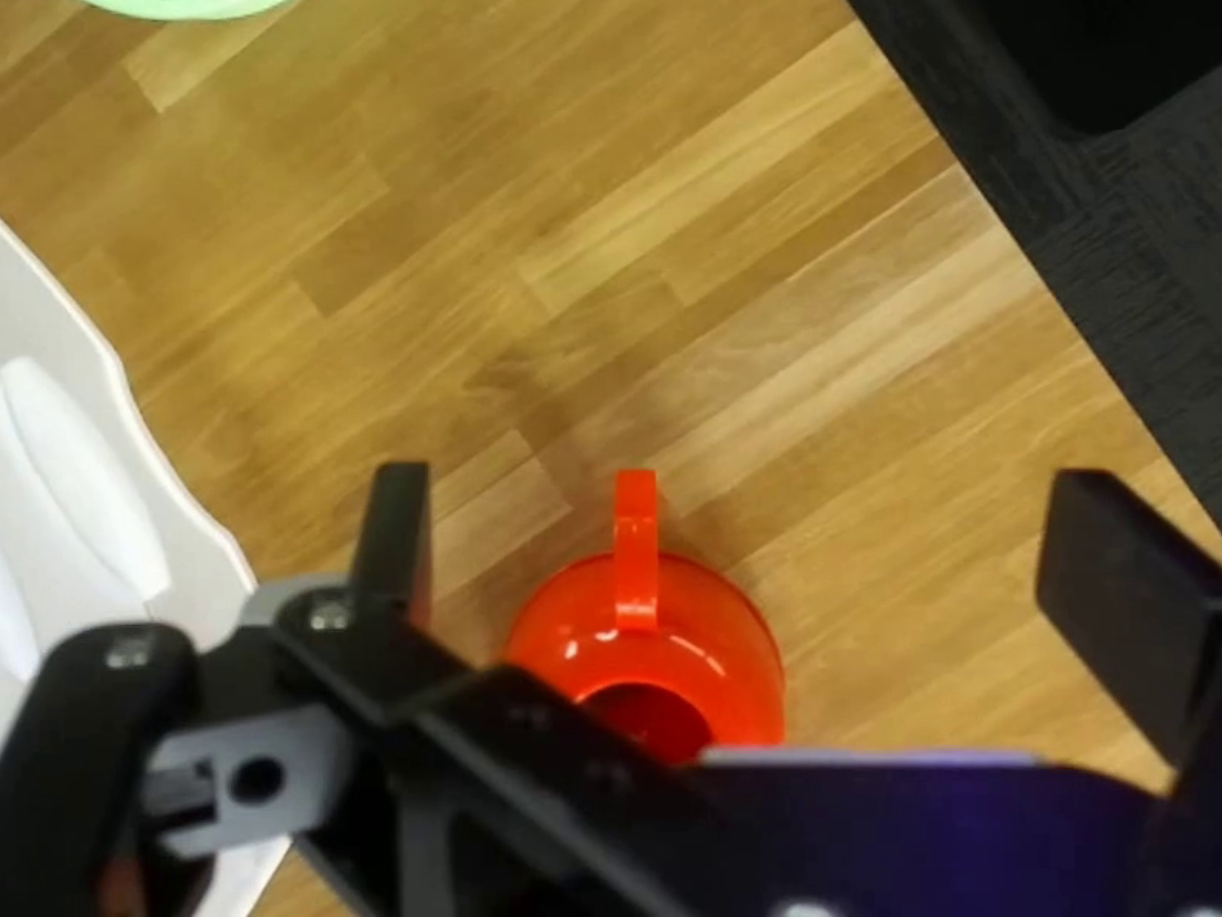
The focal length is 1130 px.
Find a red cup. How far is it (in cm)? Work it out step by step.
Position in the image: (637, 630)
Edge pixels: (575, 563), (783, 710)
Apparent span = √((783 - 575)² + (710 - 563)²) = 255 px
Actual span ≈ 9.1 cm
Distance = focal length × actual span / apparent span = 1130 × 9.1 / 255 = 40.3 cm
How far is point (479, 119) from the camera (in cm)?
45.9
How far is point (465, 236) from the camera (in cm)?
46.4
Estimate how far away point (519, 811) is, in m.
0.08
